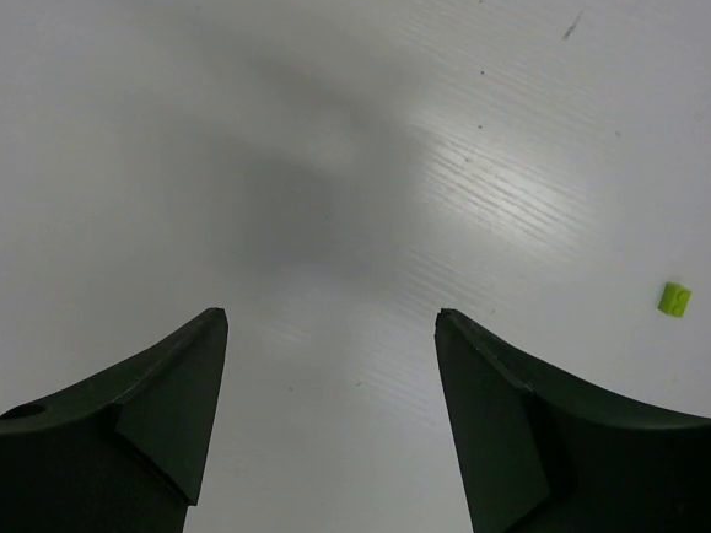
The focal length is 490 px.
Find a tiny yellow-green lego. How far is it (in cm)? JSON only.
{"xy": [673, 299], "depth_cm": 25.9}
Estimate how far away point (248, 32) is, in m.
0.244
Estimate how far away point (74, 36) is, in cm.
25.0
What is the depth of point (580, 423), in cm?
6.4
